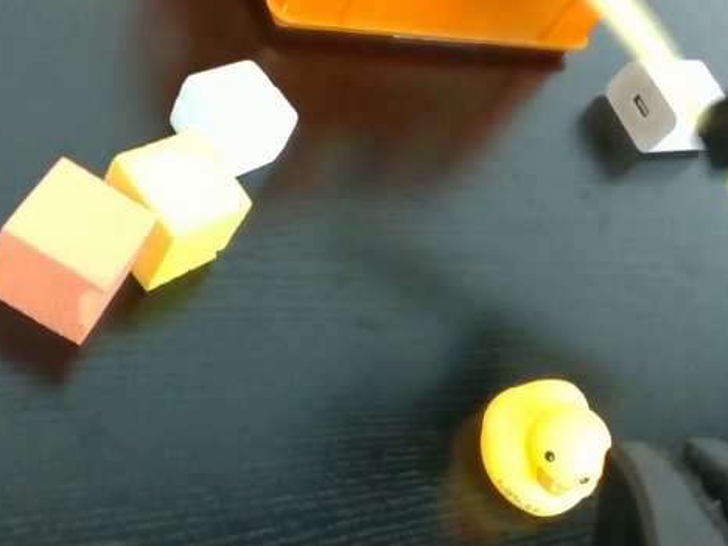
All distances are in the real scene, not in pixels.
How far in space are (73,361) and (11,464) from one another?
0.041m

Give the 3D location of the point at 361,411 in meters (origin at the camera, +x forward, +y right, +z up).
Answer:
(0.352, -0.001, -0.052)

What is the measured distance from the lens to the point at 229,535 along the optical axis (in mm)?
301

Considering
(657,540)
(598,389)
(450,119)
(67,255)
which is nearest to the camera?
(657,540)

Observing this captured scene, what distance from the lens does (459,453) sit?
363mm

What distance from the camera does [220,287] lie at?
0.353 meters

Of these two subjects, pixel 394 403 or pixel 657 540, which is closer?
pixel 657 540

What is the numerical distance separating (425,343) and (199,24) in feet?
0.591

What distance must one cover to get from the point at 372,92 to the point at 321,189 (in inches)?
3.06

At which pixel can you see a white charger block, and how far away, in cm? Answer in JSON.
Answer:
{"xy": [655, 105], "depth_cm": 52.4}

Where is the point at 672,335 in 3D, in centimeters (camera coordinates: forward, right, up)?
(46.3, 14.7, -3.0)

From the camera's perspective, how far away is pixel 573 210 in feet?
1.579

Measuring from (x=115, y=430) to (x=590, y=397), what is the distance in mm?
210

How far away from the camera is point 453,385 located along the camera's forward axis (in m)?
0.381

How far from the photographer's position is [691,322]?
0.476 meters

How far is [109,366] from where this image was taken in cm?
31.3

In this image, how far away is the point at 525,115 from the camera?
508 millimetres

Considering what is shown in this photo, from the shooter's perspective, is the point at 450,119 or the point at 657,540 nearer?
the point at 657,540
